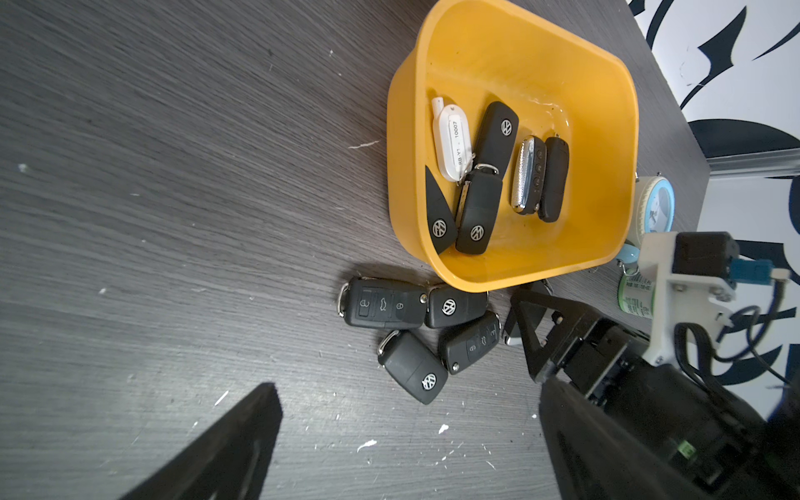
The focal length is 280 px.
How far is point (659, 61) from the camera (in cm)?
46.2
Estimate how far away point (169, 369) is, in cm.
15.5
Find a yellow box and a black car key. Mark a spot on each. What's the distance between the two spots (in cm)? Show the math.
Yellow box: pixel (490, 53), depth ≈ 20.7 cm
Black car key: pixel (409, 361), depth ≈ 21.5 cm
Gap across the image ≈ 22.5 cm
Depth gap = 21.5 - 20.7 = 0.8 cm
Straight-line distance = √(gap across the image² + depth gap²) = √(22.5² + 0.8²) = 22.5 cm
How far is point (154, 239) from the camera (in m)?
0.147
